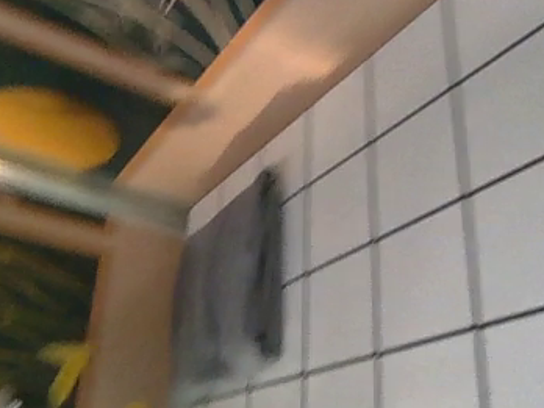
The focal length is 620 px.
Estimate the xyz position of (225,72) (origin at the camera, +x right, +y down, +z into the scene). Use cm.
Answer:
(-5.1, -14.1, 68.8)

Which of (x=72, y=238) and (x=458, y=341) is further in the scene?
(x=72, y=238)

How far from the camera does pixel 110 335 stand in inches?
33.13

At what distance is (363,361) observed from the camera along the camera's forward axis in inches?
19.70

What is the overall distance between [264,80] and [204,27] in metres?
0.093

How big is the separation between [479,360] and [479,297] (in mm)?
43

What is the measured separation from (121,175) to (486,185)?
582 millimetres

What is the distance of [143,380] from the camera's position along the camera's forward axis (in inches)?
32.90

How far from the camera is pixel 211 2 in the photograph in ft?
1.996

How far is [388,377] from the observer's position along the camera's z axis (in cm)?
47.0

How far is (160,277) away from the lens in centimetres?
91.7

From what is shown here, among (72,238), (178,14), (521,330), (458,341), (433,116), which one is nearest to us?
(521,330)

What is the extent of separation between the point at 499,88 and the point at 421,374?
21.6cm

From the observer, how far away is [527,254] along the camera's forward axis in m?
0.400

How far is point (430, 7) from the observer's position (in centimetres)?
56.9

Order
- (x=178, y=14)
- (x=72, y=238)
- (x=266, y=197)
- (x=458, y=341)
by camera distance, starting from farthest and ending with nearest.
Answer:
(x=72, y=238) > (x=266, y=197) > (x=178, y=14) > (x=458, y=341)

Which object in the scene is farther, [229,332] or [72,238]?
[72,238]

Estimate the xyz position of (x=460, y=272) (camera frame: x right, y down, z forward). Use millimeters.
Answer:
(134, 50, 443)

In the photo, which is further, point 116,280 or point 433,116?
point 116,280

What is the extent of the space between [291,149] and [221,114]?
103 mm

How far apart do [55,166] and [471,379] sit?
66.0 centimetres

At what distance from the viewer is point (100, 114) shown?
77.2 centimetres

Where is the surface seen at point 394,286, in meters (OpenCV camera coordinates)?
(0.098, 0.067, 0.496)
